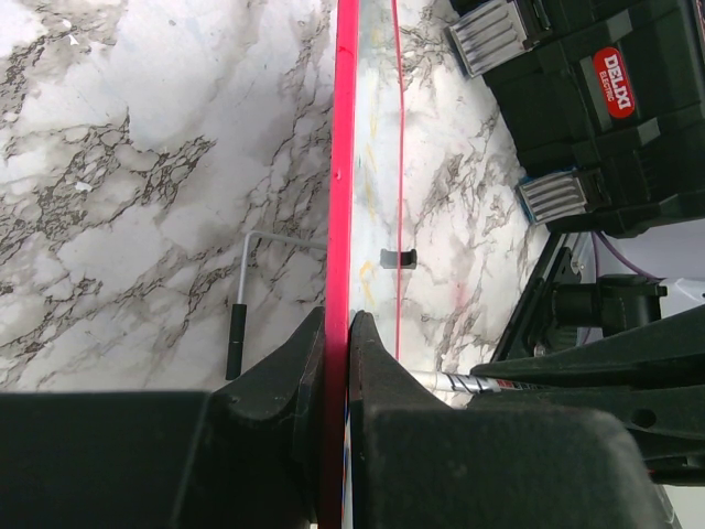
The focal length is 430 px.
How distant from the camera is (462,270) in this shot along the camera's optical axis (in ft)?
1.62

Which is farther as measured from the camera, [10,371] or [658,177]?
[658,177]

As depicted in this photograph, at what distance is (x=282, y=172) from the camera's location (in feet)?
1.12

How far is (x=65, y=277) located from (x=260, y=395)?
0.707 ft

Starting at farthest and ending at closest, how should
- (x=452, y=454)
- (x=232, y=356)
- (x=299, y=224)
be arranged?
(x=299, y=224)
(x=232, y=356)
(x=452, y=454)

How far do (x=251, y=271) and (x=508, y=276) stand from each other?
0.37 m

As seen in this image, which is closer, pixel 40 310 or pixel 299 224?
pixel 40 310

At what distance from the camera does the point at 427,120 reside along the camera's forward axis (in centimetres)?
46.8

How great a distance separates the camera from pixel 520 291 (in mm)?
582

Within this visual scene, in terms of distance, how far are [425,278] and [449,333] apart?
7.1cm

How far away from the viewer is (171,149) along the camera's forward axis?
0.931 feet

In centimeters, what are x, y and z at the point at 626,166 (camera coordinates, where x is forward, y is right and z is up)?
(50.6, 32.1, 12.2)

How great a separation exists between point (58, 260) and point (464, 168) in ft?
1.37

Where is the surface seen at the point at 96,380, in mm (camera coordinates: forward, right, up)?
(248, -150, -64)

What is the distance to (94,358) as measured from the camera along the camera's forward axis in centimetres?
24.8

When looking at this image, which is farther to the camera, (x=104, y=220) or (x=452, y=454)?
(x=104, y=220)

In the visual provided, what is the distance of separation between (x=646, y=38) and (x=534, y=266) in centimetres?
29.6

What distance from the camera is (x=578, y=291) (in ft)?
1.94

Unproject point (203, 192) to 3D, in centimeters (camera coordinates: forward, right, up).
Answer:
(29.7, -10.5, 5.3)

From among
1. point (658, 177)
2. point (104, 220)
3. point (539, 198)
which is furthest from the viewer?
point (539, 198)

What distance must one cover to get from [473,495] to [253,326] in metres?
0.29

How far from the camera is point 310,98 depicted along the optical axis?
1.189ft

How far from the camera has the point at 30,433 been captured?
0.04 meters
